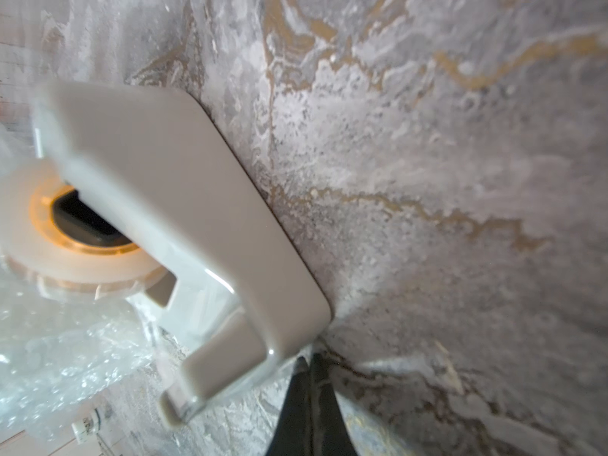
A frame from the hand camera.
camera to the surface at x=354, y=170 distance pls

~7.3 centimeters

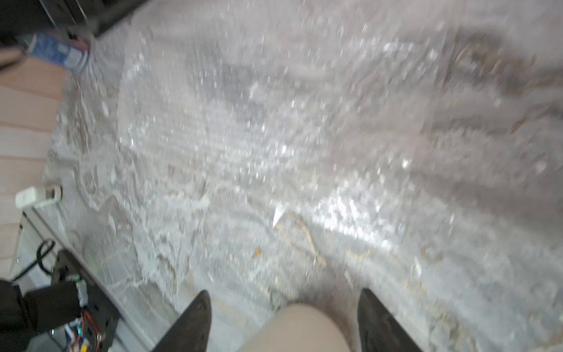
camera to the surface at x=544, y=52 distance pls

~15.2 centimeters

